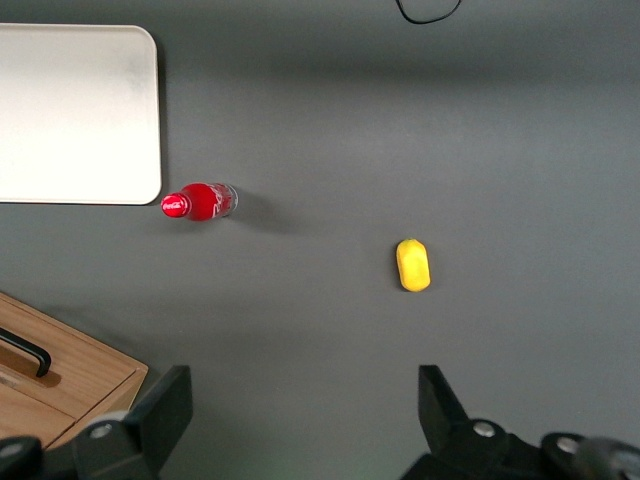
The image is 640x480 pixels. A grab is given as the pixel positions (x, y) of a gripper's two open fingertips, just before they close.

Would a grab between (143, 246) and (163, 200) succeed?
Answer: No

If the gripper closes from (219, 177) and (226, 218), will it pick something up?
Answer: No

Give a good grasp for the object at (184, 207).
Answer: [[186, 183], [195, 223]]

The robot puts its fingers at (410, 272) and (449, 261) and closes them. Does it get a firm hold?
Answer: No

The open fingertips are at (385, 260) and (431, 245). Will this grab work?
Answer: Yes

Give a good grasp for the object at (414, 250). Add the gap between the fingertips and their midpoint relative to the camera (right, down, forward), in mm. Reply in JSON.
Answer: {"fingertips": [[390, 267], [430, 260]], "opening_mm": 63, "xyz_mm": [134, 37, 601]}

